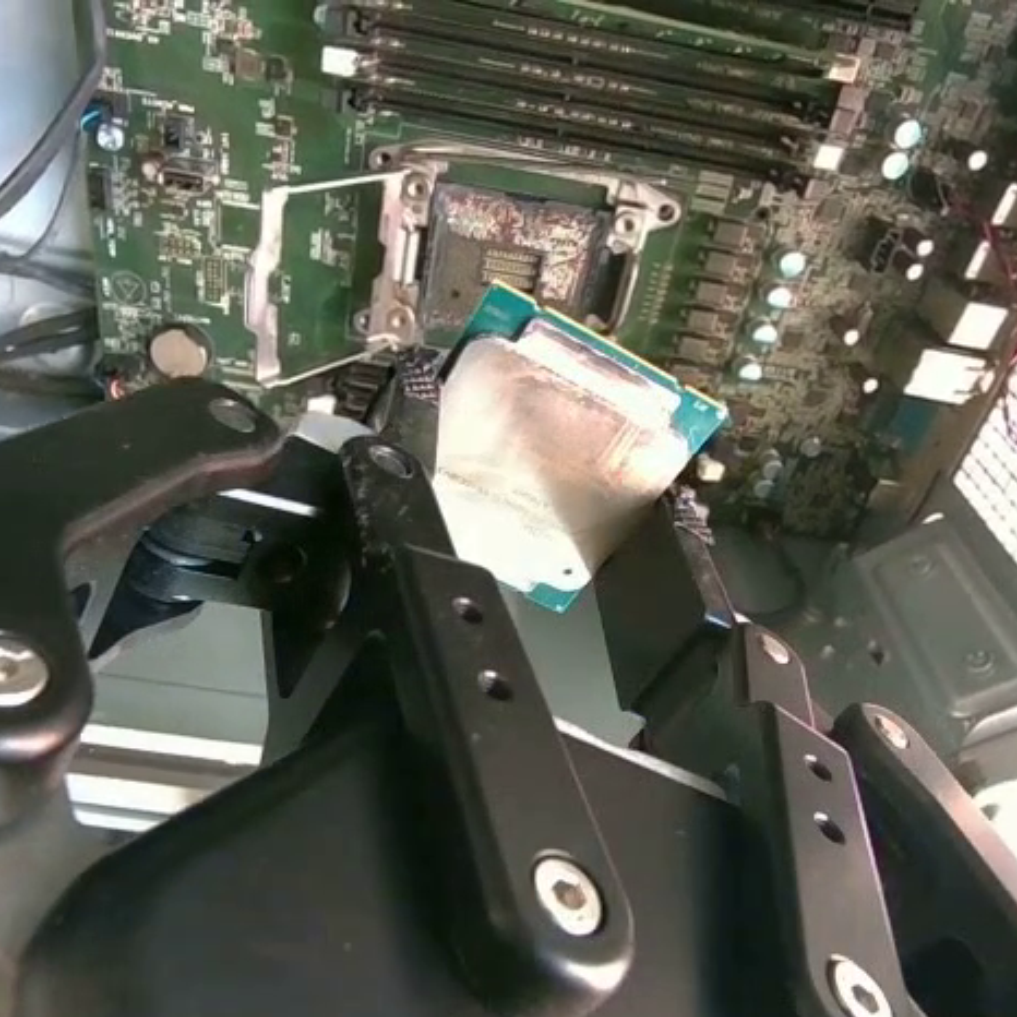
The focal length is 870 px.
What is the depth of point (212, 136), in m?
0.28
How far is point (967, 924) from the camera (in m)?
0.09
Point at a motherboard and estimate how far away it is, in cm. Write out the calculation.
Pixel: (727, 184)
Edge pixels: (99, 268), (989, 268)
Size in pixels = 989 − 99 = 890 px
Real size ≈ 29.9 cm
Distance = focal length × real size / size in pixels = 870 × 29.9 / 890 = 29.2 cm
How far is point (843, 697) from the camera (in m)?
0.29
